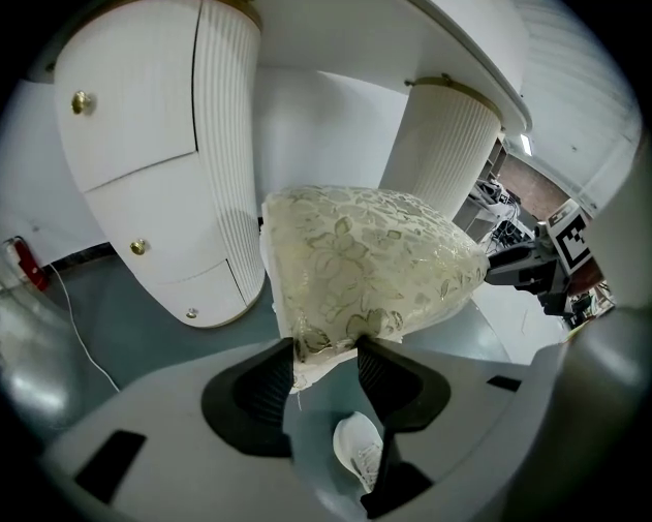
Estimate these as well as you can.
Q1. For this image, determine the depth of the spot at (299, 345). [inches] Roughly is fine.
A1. 3 in

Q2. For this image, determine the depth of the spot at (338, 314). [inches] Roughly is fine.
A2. 4 in

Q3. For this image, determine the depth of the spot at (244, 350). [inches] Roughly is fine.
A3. 3 in

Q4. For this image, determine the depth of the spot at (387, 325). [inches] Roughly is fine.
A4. 4 in

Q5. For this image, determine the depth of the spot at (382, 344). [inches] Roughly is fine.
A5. 3 in

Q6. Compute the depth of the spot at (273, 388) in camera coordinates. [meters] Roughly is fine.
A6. 0.07 m

